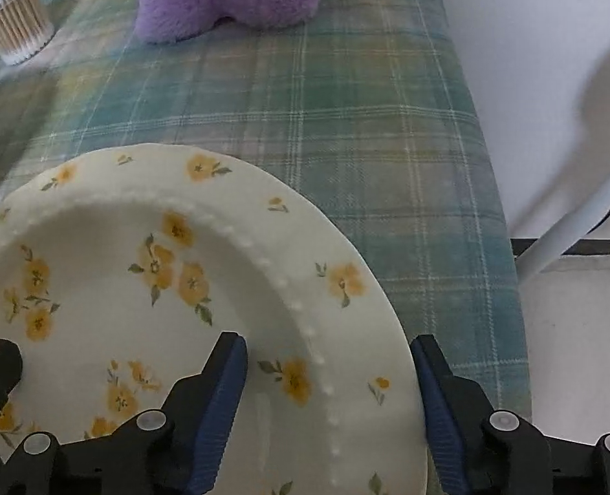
[request] Camera-wise, the spot at column 531, row 165 or the spot at column 293, row 3, which is closer?
[reply] spot at column 293, row 3
[request] Camera-wise, the spot at column 457, row 42 or the spot at column 443, row 266, which is closer?
[reply] spot at column 443, row 266
[request] Camera-wise, the spot at column 328, row 112 or the spot at column 300, row 314, which is closer?
[reply] spot at column 300, row 314
[request] How much distance separates the camera from the spot at column 278, row 201 in cm? A rough figure will do. Number only.
[reply] 12
[request] What is the Euclidean distance between the spot at column 278, row 201 and the spot at column 457, row 42 in cm? A rough figure will do. Number only.
[reply] 37
[request] how far the spot at column 328, row 112 from the spot at column 293, row 3
Measure in cm. A rough figure will do. Number only.
[reply] 8
[request] If I drew a straight line from the spot at column 443, row 266 to the spot at column 531, row 165, how long would it be in cm? A rough figure will do. Number only.
[reply] 53
